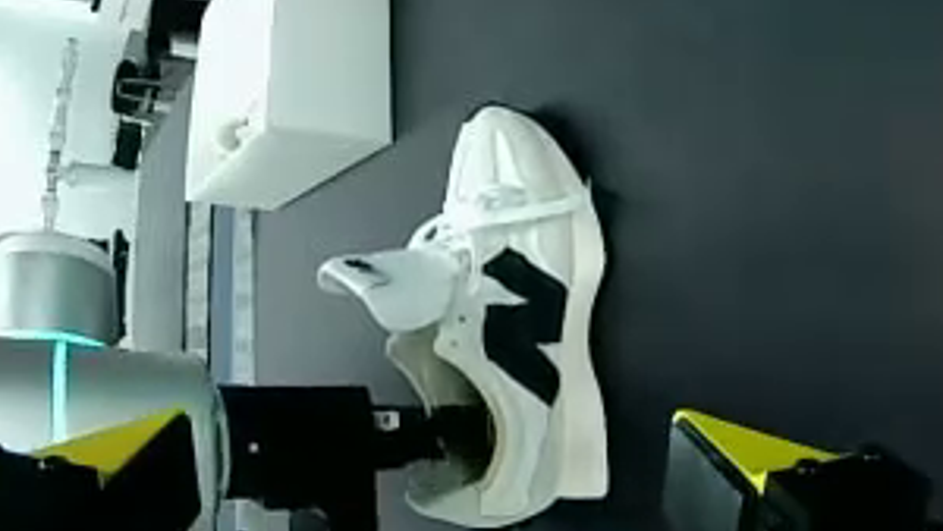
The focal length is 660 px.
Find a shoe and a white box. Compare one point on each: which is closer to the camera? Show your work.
Shoe: at (488, 296), depth ≈ 39.8 cm
White box: at (293, 86), depth ≈ 63.6 cm
Depths: 39.8 < 63.6
Closer to the camera: shoe
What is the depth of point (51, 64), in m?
4.35
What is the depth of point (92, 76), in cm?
442.3
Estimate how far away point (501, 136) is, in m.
0.44
